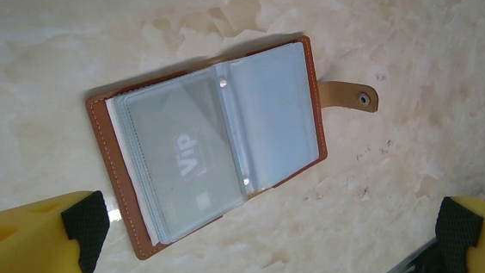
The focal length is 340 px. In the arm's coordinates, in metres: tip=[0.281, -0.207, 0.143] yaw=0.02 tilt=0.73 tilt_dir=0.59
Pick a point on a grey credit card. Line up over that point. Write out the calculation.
Grey credit card: pixel (181, 163)
Where the gripper would land: (143, 132)
Gap right in the picture ≈ 0.022 m
Gap up in the picture ≈ -0.021 m
Picture right, in the arm's axes = (cos(yaw), sin(yaw)) = (cos(0.02), sin(0.02)) = (1.000, 0.020)
Picture up, in the arm's axes = (-sin(yaw), cos(yaw)) = (-0.020, 1.000)
Move = gap right · picture right + gap up · picture up = 0.022 · (1.000, 0.020) + (-0.021) · (-0.020, 1.000) = (0.022, -0.021) m
Target = tip + move = (0.281, -0.207) + (0.022, -0.021) = (0.303, -0.228) m
Length of the move = √(0.022² + (-0.021)²) = 0.030 m
Lined up before the move (within 0.02 m)? 0.030 ≥ 0.02, so no
